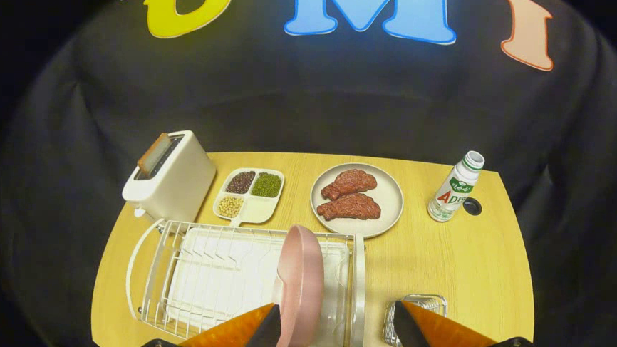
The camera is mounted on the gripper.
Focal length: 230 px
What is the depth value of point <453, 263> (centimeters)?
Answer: 36.3 cm.
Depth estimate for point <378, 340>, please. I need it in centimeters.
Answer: Looks like 27.5 cm.
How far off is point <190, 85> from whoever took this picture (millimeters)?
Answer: The camera is 518 mm from point <190, 85>.
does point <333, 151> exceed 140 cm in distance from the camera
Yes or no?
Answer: No.
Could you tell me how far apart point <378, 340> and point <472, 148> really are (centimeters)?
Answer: roughly 59.1 cm
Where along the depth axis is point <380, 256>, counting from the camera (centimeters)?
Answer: I'd estimate 40.0 cm.
